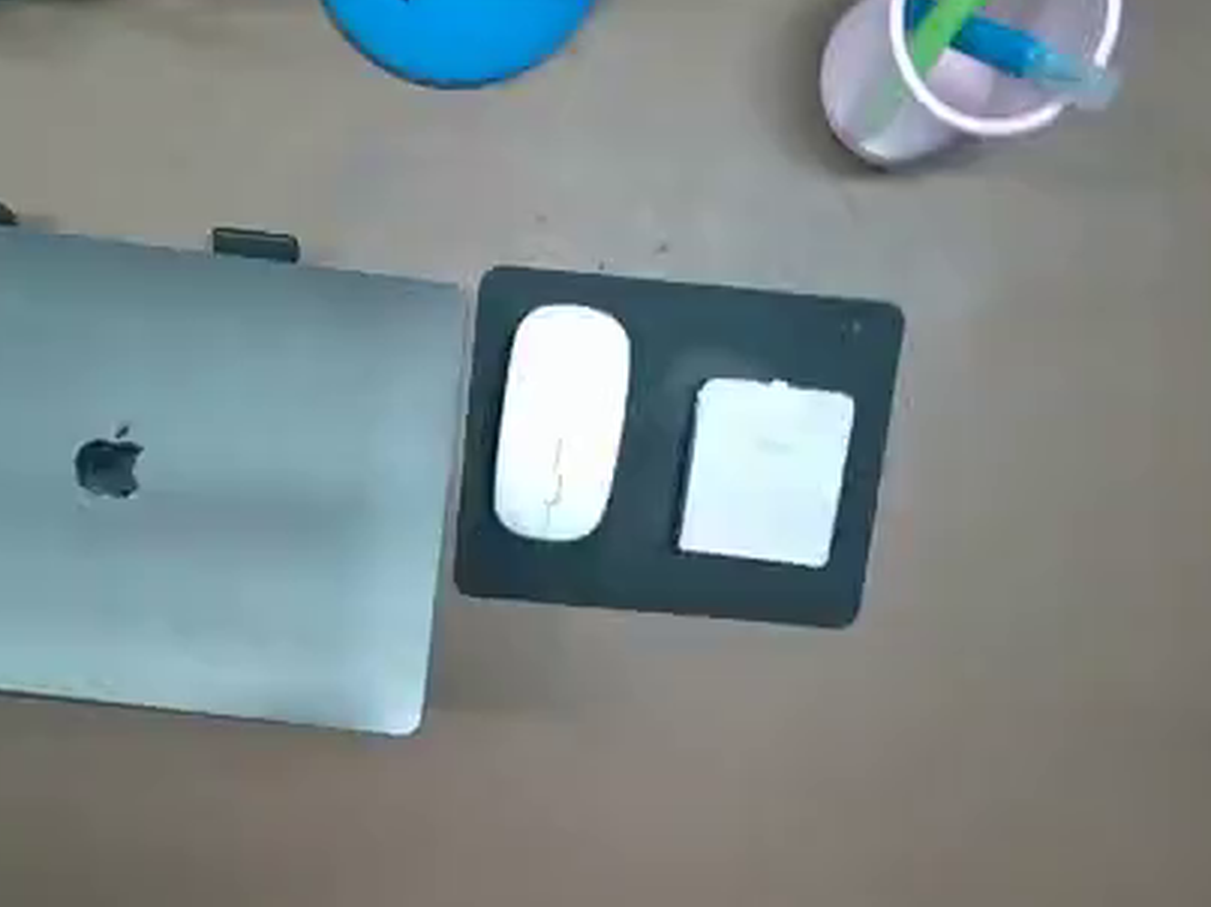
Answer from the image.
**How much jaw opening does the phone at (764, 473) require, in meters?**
0.077

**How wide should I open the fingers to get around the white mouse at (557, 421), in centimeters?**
5.9

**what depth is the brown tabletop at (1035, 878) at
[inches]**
24.5

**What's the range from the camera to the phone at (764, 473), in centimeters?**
57.9

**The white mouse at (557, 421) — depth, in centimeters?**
55.2

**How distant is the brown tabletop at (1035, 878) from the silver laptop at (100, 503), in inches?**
20.5

